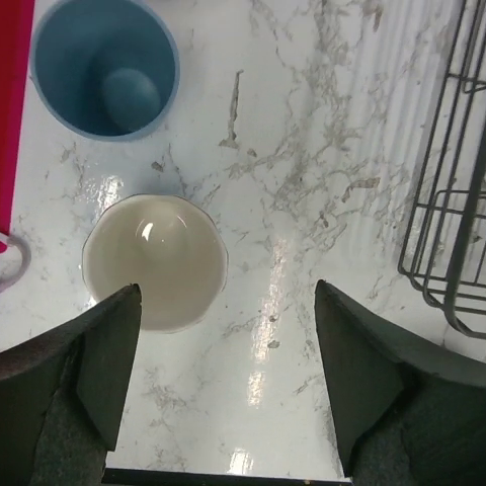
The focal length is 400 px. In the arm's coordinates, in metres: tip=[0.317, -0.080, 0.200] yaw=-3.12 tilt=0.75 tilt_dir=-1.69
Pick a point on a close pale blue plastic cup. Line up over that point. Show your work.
Close pale blue plastic cup: at (102, 55)
Going straight down, the gripper lands at: (208, 255)
Offset right in the image ≈ -0.067 m
Offset up in the image ≈ 0.132 m
Image right, in the arm's axes = (cos(yaw), sin(yaw)) = (cos(-3.12), sin(-3.12)) = (-1.000, -0.022)
Image up, in the arm's axes = (-sin(yaw), cos(yaw)) = (0.022, -1.000)
Move = offset right × image right + offset up × image up = -0.067 × (-1.000, -0.022) + 0.132 × (0.022, -1.000) = (0.070, -0.131) m
Target = tip + move = (0.317, -0.080) + (0.070, -0.131) = (0.387, -0.211) m
Length of the move = √(0.070² + (-0.131)²) = 0.149 m
Lined up already (within 0.02 m)? 0.149 ≥ 0.02, so no
